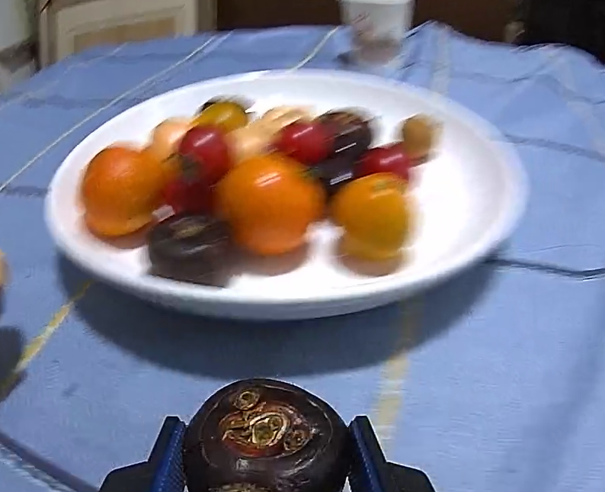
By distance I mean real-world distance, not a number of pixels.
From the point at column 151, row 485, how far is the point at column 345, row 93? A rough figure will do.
31cm
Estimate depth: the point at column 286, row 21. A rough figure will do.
125cm
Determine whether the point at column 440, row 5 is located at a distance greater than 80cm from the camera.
yes
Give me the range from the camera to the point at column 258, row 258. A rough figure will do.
22cm
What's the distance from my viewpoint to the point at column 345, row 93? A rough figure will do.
34cm
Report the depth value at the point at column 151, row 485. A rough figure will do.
8cm
